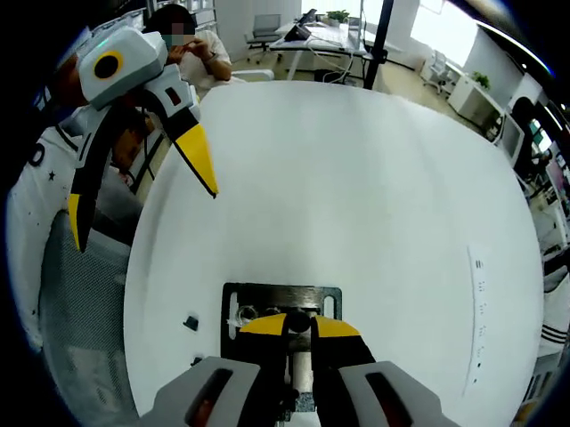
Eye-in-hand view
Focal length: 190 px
point (x=394, y=360) camera depth (m): 0.170
point (x=208, y=327) camera depth (m): 0.191
point (x=333, y=85) camera depth (m): 0.400
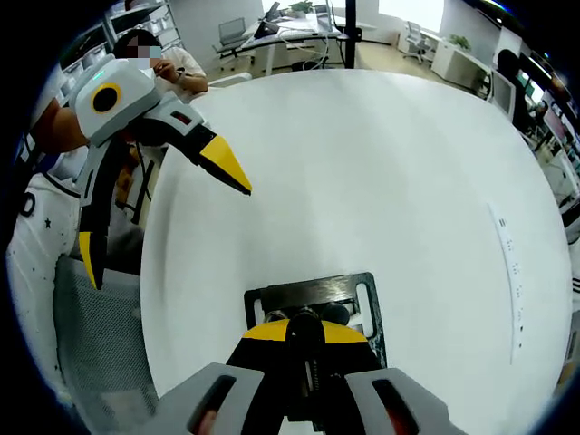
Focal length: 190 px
point (x=217, y=319) camera depth (m): 0.191
point (x=200, y=121) camera depth (m): 0.122
point (x=310, y=252) camera depth (m): 0.210
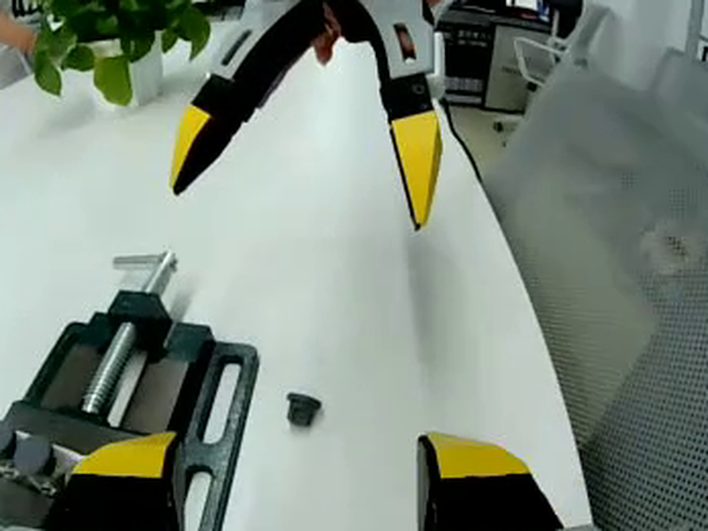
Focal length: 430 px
point (x=604, y=219) camera depth (m): 0.289
point (x=341, y=366) camera depth (m): 0.257
point (x=427, y=237) camera depth (m): 0.372
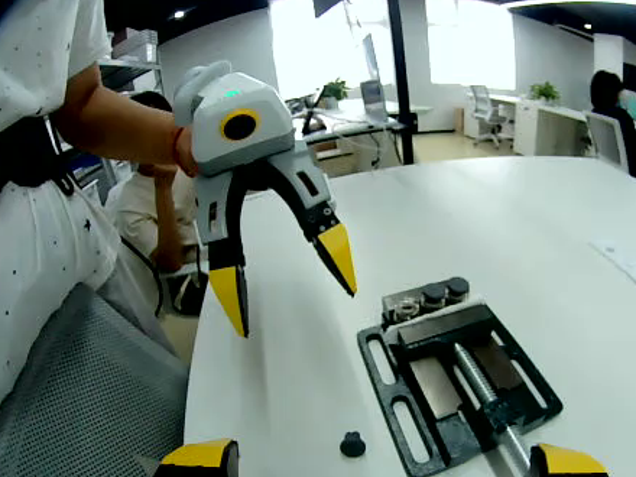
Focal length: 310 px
point (x=307, y=458) camera depth (m): 0.187
point (x=438, y=45) camera depth (m): 3.182
point (x=213, y=297) camera depth (m): 0.405
